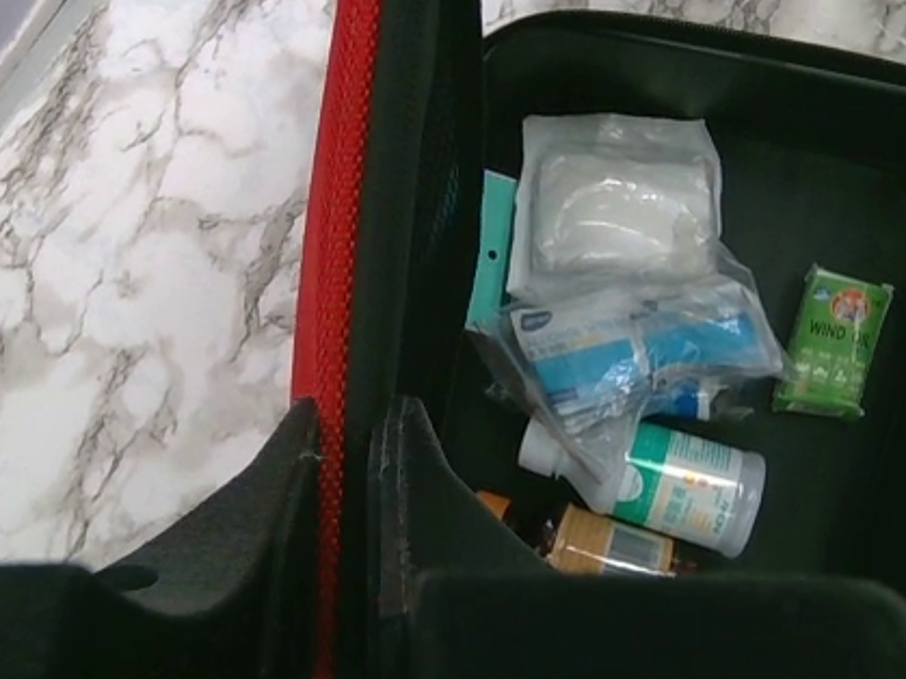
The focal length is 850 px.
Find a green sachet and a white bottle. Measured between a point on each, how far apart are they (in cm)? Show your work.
Green sachet: at (844, 308), depth ≈ 36.3 cm
White bottle: at (680, 485), depth ≈ 34.9 cm
Offset across the image ≈ 10.5 cm
Depth offset = 36.3 - 34.9 = 1.4 cm
Distance = √(offset across the image² + depth offset²) = √(10.5² + 1.4²) = 10.6 cm
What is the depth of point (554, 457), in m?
0.37
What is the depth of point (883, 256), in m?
0.38
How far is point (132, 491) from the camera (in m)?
0.47
